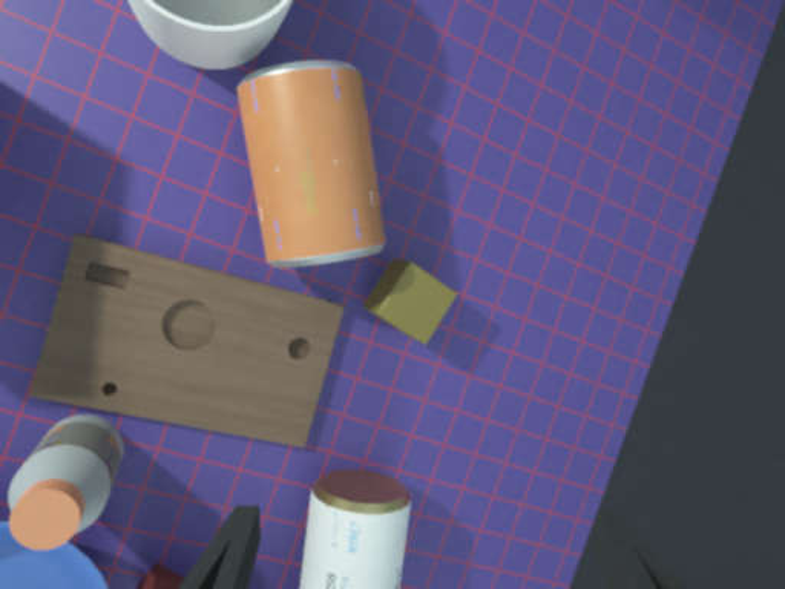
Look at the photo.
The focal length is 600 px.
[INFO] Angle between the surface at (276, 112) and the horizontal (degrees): 35
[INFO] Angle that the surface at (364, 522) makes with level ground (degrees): 11
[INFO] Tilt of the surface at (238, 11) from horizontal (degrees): 0
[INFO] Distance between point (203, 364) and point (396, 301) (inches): 5
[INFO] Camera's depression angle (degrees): 72
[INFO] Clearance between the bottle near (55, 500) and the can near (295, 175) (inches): 6
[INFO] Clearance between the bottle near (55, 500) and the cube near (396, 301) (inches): 7
